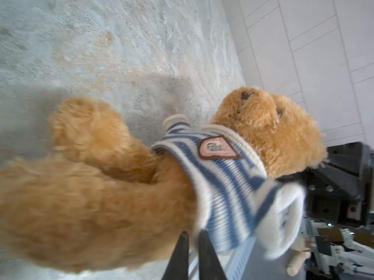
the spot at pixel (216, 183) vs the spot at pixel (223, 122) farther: The spot at pixel (223, 122)
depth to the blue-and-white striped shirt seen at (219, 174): 0.116 m
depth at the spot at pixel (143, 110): 0.241 m
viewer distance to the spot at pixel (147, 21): 0.293 m
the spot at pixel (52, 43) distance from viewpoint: 0.177 m
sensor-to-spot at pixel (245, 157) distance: 0.135 m
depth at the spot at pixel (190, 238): 0.096 m
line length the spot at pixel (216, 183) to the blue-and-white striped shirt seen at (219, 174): 0.008 m
